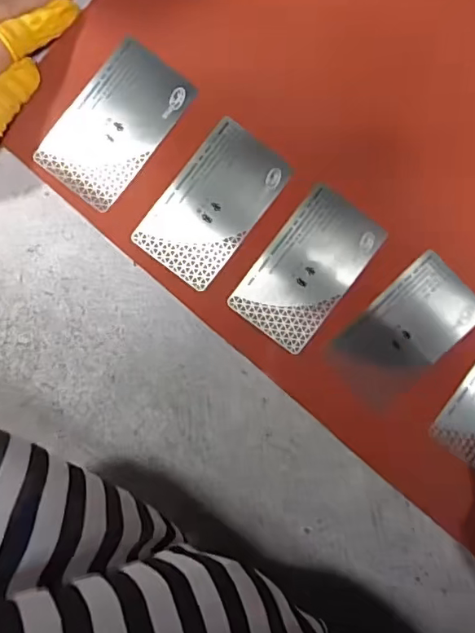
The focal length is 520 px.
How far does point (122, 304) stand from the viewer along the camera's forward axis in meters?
0.308

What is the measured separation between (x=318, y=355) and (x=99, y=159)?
16.5cm

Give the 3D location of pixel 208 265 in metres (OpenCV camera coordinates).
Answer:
(-0.016, -0.030, 0.291)

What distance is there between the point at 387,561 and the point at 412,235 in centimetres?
19.7

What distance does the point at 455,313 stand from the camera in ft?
0.943

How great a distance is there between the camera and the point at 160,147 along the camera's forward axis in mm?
284

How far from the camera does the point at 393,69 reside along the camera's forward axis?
0.256m

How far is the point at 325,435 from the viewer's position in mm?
309

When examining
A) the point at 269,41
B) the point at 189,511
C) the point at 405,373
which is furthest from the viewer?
the point at 189,511

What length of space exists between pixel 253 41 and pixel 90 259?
15.3 cm

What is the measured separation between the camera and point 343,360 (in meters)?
0.296

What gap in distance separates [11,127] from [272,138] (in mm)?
144

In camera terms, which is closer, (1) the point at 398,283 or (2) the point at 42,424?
(1) the point at 398,283

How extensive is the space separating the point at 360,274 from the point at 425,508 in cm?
14.4

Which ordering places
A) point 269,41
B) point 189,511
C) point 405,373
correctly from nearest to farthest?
point 269,41 < point 405,373 < point 189,511

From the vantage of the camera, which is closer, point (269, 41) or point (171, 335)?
point (269, 41)

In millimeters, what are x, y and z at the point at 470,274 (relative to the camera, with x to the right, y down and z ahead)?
(134, -24, 286)

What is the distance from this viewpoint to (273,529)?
0.323 meters

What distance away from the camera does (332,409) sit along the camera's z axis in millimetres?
303

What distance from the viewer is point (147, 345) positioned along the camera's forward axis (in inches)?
12.25

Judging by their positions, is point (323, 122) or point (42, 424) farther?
point (42, 424)

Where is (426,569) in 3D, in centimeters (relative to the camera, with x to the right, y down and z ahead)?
(11.5, 15.1, 32.1)

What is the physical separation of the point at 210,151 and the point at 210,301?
0.085m
